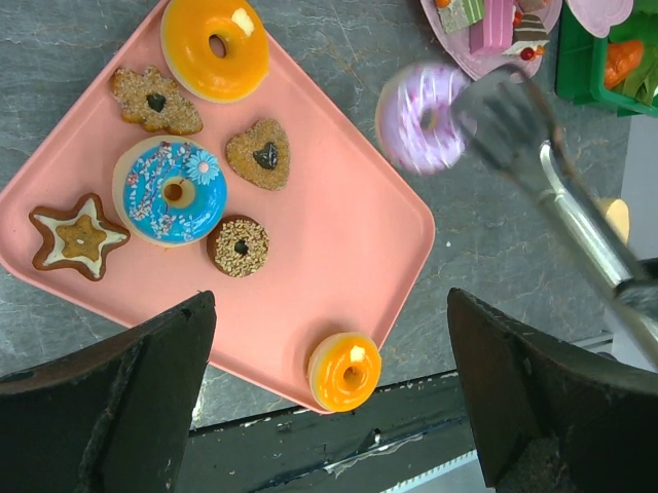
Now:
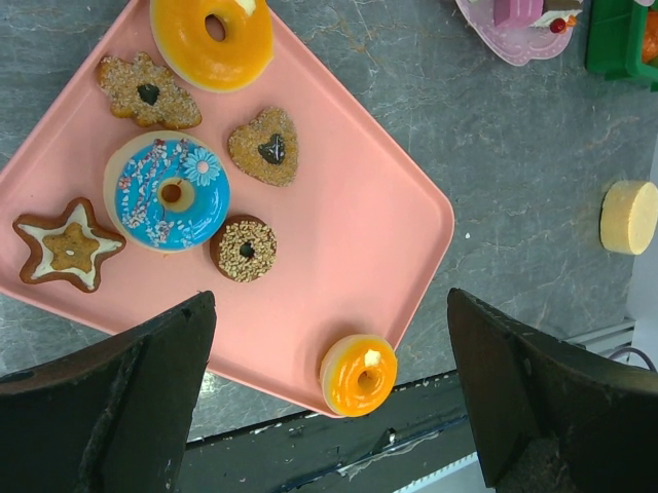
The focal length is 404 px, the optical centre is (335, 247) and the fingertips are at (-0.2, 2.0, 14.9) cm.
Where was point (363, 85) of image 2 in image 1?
[350, 102]
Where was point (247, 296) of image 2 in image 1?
[240, 291]
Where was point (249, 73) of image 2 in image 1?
[246, 86]
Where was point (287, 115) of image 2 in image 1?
[280, 125]
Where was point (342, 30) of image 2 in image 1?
[331, 52]
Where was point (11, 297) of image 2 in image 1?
[24, 281]
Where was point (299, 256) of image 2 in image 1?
[289, 255]
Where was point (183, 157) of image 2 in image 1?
[186, 158]
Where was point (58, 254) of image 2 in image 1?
[69, 242]
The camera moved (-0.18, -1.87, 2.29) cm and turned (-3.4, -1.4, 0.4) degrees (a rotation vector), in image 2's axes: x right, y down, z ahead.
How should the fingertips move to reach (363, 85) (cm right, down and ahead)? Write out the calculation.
Match in image 1: (350, 102)
Lens distortion: small
With the camera's turn undone = (350, 102) rotated by (3.4, 1.4, -0.4) degrees = (359, 74)
Parallax in y = 74 − 85 = -11 px
Pixels from centre = 74 − 247 = -173 px
Depth = (focal length × move down − pixels from centre × move ahead) ÷ parallax = (404 × (-1.87) − (-173) × 2.29) ÷ (-11) = (-755.48 − (-396.17)) ÷ (-11) = -359.31 ÷ (-11) = 32.7 cm
Right of the camera = (x − centre x) × depth ÷ focal length = (363 − 335) × 32.7 ÷ 404 = 2.3 cm
Down from the camera = (y − centre y) × depth ÷ focal length = (85 − 247) × 32.7 ÷ 404 = -13.1 cm
From the fingertips = (right, down, depth) − fingertips = (2.3, -13.1, 32.7) − (-0.2, 2.0, 14.9) = (2.5, -15.1, 17.8) cm
If I closed now, would that point be between the fingertips? no
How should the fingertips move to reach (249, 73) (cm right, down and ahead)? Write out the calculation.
Match in image 1: (246, 86)
Lens distortion: small
With the camera's turn undone = (246, 86) rotated by (3.4, 1.4, -0.4) degrees = (253, 59)
Parallax in y = 59 − 73 = -14 px
Pixels from centre = 59 − 247 = -188 px
Depth = (focal length × move down − pixels from centre × move ahead) ÷ parallax = (404 × (-1.87) − (-188) × 2.29) ÷ (-14) = (-755.48 − (-430.52)) ÷ (-14) = -324.96 ÷ (-14) = 23.2 cm
Right of the camera = (x − centre x) × depth ÷ focal length = (249 − 335) × 23.2 ÷ 404 = -4.9 cm
Down from the camera = (y − centre y) × depth ÷ focal length = (73 − 247) × 23.2 ÷ 404 = -10.0 cm
From the fingertips = (right, down, depth) − fingertips = (-4.9, -10.0, 23.2) − (-0.2, 2.0, 14.9) = (-4.7, -12.0, 8.3) cm
If I closed now, would that point be between the fingertips? no
